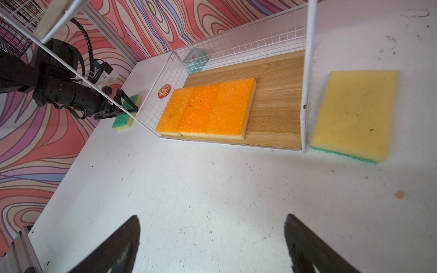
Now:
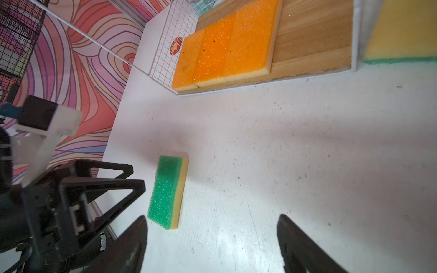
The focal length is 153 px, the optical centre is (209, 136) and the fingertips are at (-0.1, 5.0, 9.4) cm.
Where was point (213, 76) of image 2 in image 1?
[196, 130]
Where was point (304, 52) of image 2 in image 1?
[270, 129]
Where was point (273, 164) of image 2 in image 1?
[242, 221]
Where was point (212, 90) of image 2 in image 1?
[194, 140]
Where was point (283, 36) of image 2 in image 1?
[255, 112]
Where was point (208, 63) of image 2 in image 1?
[193, 118]
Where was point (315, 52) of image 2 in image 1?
[277, 131]
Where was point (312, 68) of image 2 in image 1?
[276, 143]
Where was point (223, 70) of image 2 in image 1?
[205, 128]
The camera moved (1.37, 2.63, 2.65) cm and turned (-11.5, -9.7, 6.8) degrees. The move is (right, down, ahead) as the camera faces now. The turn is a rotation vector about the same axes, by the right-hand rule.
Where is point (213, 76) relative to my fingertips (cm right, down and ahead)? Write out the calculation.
Match in image 1: (196, 130)
Lens distortion: small, but non-square pixels can throw off triangulation
Depth by eye ≈ 25.6 cm
Right of the camera ≈ 0.6 cm
Down from the camera ≈ -9.4 cm
From the fingertips = (right, down, depth) − fingertips = (0.6, -9.4, 25.6) − (-0.1, 5.0, 9.4) = (0.7, -14.4, 16.2) cm
Between the fingers? no
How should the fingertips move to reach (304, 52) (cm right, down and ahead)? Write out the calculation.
Match in image 1: (270, 129)
Lens distortion: small, but non-square pixels can throw off triangulation
Depth by eye ≈ 18.6 cm
Right of the camera ≈ 11.6 cm
Down from the camera ≈ -9.5 cm
From the fingertips = (right, down, depth) − fingertips = (11.6, -9.5, 18.6) − (-0.1, 5.0, 9.4) = (11.7, -14.5, 9.2) cm
Between the fingers? no
